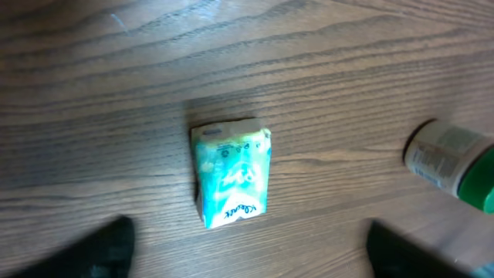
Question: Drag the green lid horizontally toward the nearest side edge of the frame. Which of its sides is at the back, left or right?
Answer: left

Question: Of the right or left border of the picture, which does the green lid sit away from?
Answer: left

